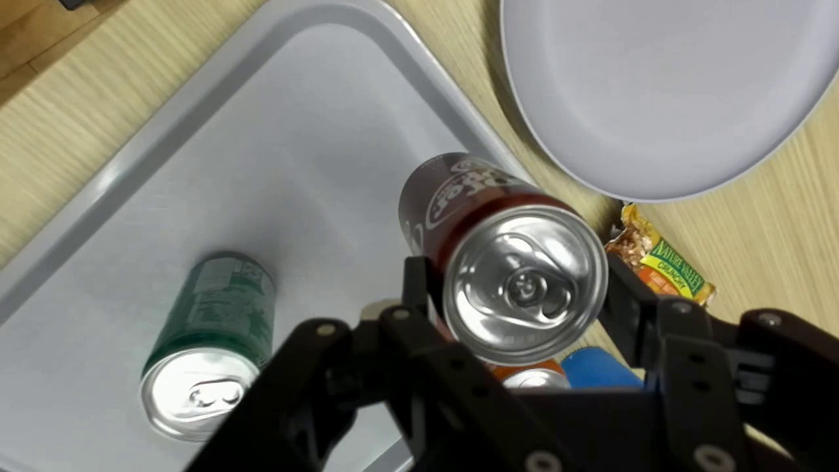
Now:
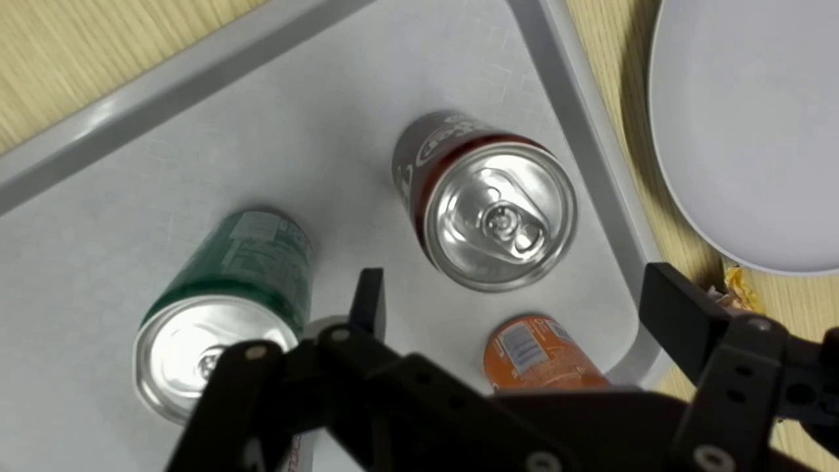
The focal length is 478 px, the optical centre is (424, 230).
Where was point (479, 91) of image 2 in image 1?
[371, 117]
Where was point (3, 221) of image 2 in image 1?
[19, 312]
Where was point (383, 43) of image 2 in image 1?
[279, 100]
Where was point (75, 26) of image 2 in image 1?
[26, 151]
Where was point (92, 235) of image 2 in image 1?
[91, 306]
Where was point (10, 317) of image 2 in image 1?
[48, 382]
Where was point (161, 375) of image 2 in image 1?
[167, 411]
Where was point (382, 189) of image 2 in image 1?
[313, 214]
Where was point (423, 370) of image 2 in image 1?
on the gripper
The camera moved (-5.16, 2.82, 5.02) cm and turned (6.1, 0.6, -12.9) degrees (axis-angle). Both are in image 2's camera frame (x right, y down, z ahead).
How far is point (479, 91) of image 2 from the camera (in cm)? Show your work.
Match in image 1: (371, 117)
Lens distortion: small
Corrected for the turn = (371, 117) rotated by (-6.1, -0.6, 12.9) degrees = (388, 160)
Shift in x = 388 − 479 = -91 px
Pixels from centre = 388 − 424 = -36 px
Depth = (focal length × move right − pixels from centre × move ahead) / shift = (478 × (-5.16) − (-36) × 5.02) / (-91) = (-2466.48 − (-180.72)) / (-91) = -2285.76 / (-91) = 25.1 cm
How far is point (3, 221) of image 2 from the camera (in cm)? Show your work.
Match in image 1: (19, 312)
Lens distortion: small
Corrected for the turn = (19, 312) rotated by (-6.1, -0.6, 12.9) degrees = (-9, 270)
Shift in y = 270 − 221 = 49 px
Pixels from centre = 270 − 230 = 40 px
Depth = (focal length × move down − pixels from centre × move ahead) / shift = (478 × 2.82 − 40 × 5.02) / 49 = (1347.96 − 200.8) / 49 = 1147.16 / 49 = 23.4 cm
